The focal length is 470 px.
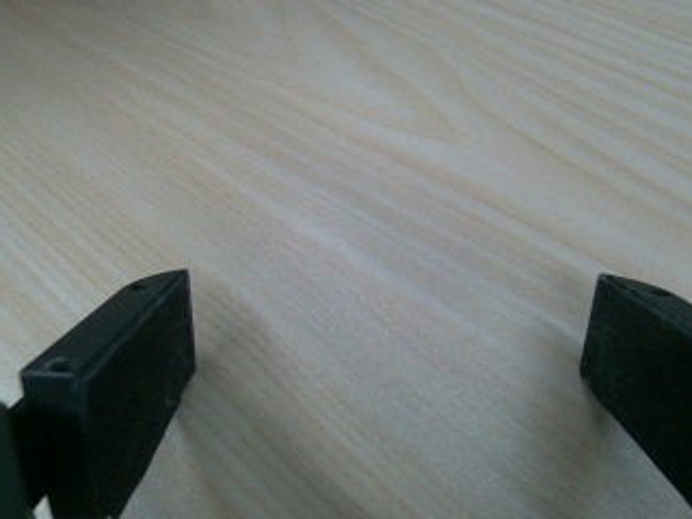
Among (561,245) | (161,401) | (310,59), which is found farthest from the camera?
(310,59)

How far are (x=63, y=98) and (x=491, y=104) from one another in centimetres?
12.8

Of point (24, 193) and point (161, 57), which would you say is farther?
point (161, 57)

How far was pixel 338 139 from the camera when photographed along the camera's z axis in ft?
0.43

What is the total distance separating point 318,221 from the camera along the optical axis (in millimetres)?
119

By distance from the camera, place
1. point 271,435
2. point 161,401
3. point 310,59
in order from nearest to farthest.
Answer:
point 161,401 → point 271,435 → point 310,59

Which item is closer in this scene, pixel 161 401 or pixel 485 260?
pixel 161 401

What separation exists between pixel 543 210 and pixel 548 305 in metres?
0.03

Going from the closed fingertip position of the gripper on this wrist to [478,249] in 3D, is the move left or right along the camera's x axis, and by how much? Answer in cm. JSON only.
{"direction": "right", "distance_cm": 2.5}

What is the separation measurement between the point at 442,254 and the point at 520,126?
4.9 cm

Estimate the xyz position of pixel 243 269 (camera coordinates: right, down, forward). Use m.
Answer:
(-0.025, 0.002, 0.112)

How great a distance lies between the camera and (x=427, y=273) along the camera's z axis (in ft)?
0.37

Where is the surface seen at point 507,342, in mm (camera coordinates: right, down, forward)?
(36, 18, 104)

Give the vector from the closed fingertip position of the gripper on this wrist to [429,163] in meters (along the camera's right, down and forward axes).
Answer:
(0.015, -0.033, 0.016)

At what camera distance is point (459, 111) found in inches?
5.41

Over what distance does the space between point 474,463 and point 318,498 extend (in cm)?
3.1

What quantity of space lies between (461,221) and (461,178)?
0.01 meters

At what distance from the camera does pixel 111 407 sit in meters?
0.06

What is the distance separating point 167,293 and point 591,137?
0.12m

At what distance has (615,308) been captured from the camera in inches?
3.13

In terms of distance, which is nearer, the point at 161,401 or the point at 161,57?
the point at 161,401

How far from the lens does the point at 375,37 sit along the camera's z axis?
153mm

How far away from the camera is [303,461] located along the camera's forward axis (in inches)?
3.64

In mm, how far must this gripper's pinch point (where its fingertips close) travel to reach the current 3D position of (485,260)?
27

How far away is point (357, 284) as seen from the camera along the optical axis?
111 millimetres

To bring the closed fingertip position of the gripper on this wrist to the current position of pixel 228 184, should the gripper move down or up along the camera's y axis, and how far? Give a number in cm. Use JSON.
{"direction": "up", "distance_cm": 2.6}

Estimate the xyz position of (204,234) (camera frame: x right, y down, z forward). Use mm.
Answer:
(-35, -6, 117)
